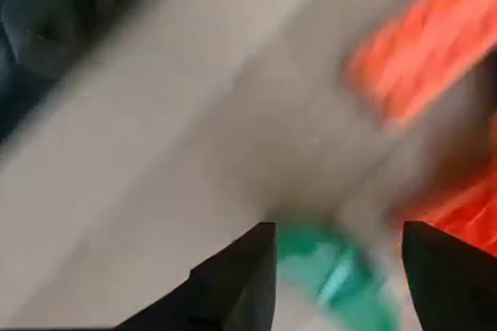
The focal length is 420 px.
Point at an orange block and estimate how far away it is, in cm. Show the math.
Pixel: (424, 50)
Endpoints: (413, 4), (469, 68)
Size in the image = sqrt((469 - 413)^2 + (68 - 4)^2) = 85 px
Real size ≈ 3.2 cm
Depth = focal length * real size / size in the image = 420 * 3.2 / 85 = 15.8 cm
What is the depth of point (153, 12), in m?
0.167
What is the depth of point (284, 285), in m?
0.181
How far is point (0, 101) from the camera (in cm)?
16.5
